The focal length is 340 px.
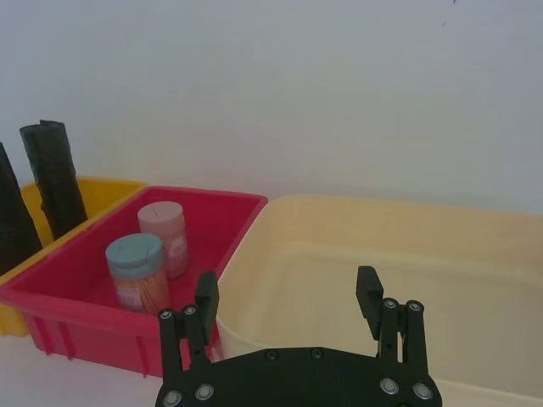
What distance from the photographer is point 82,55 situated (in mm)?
537

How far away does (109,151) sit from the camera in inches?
23.69

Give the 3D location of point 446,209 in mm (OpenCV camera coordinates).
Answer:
(214, 9, 407)

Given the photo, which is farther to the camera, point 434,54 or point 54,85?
point 54,85

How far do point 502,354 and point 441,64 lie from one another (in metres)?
0.349

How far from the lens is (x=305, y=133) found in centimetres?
51.2

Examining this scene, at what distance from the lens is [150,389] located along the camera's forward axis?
0.274 meters

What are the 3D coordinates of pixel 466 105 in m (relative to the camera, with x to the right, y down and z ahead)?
(0.263, -0.132, 0.449)

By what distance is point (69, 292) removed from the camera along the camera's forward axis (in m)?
0.344

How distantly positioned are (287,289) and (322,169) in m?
0.218

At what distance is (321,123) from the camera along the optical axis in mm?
499

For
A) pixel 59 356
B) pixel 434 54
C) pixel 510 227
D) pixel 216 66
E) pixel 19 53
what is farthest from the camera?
pixel 19 53

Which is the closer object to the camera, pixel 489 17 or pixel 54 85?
pixel 489 17

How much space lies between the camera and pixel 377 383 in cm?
10.1

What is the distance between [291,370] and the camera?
0.350 ft

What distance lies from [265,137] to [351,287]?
0.264 metres

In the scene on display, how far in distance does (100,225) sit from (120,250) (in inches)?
3.71

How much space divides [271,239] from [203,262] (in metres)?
0.094

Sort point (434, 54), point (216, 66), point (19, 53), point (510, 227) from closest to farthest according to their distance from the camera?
point (510, 227) → point (434, 54) → point (216, 66) → point (19, 53)

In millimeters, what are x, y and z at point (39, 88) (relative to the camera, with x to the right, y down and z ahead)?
(-406, -200, 579)

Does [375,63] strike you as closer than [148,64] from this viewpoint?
Yes

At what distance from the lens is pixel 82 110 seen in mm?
578

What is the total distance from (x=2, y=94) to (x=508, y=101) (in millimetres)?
820
